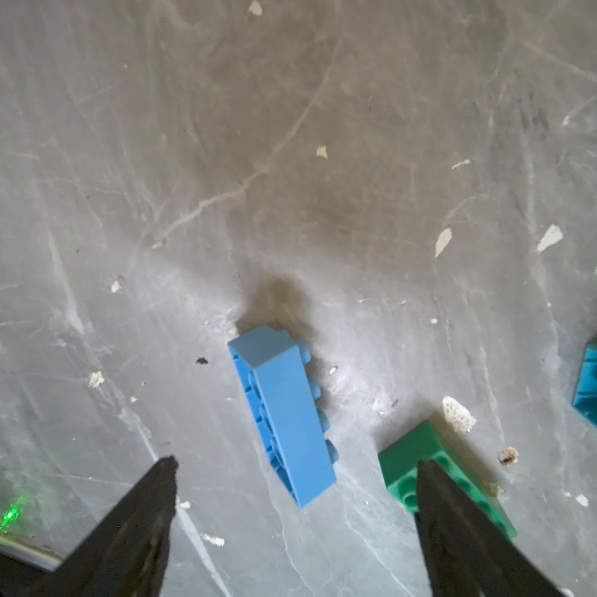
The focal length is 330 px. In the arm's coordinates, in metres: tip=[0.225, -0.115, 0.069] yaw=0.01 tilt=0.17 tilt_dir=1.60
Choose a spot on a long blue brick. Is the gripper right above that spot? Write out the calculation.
Long blue brick: pixel (284, 413)
Going straight down, the gripper lands at: (290, 405)
Gap right in the picture: about -0.002 m
Gap up in the picture: about -0.003 m
Picture right, in the arm's axes = (cos(yaw), sin(yaw)) = (cos(0.01), sin(0.01)) = (1.000, 0.010)
Picture up, in the arm's axes = (-sin(yaw), cos(yaw)) = (-0.010, 1.000)
Move = gap right * picture right + gap up * picture up = -0.002 * (1.000, 0.010) + (-0.003) * (-0.010, 1.000) = (-0.002, -0.003) m
New position = tip + move = (0.225, -0.115) + (-0.002, -0.003) = (0.223, -0.118) m
Length of the move = sqrt((-0.002)^2 + (-0.003)^2) = 0.004 m
Lined up (within 0.02 m)? 0.004 < 0.02, so yes
